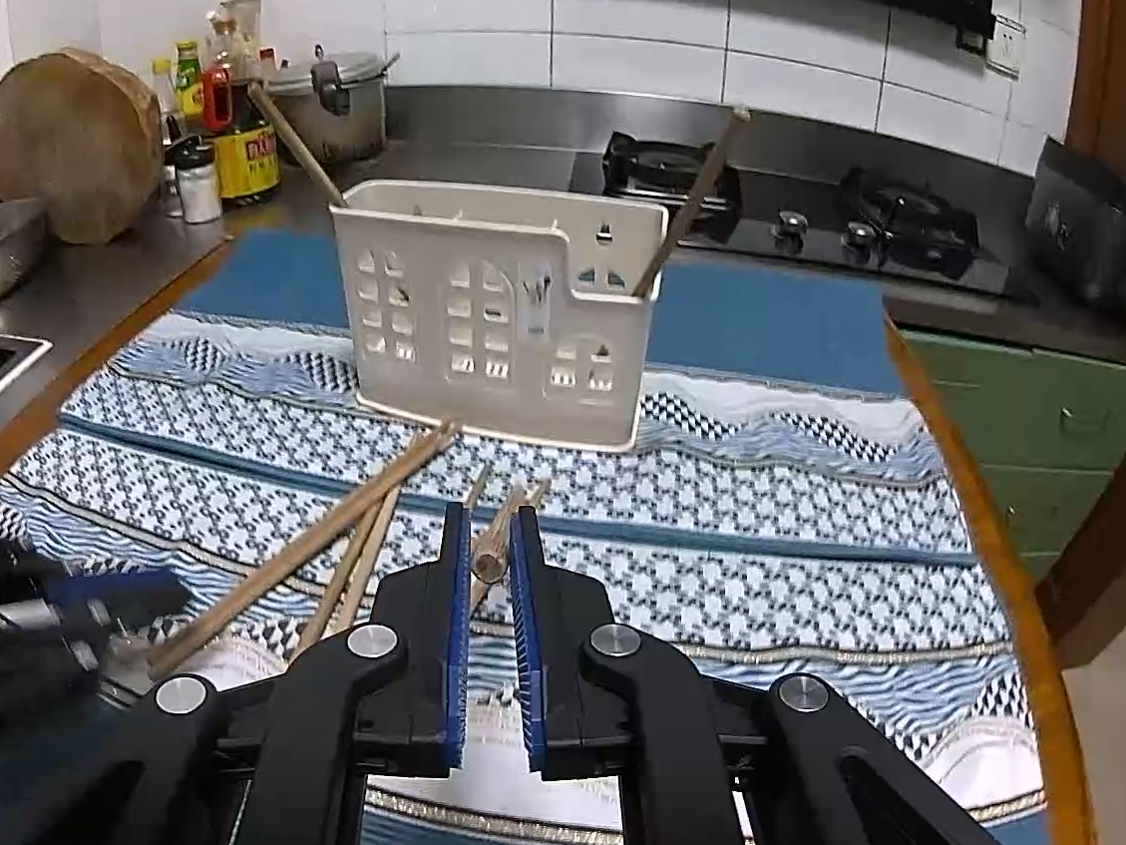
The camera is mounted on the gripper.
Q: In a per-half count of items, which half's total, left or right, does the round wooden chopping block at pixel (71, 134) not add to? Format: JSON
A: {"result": "right"}
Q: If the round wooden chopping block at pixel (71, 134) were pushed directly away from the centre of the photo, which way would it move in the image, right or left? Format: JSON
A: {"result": "left"}
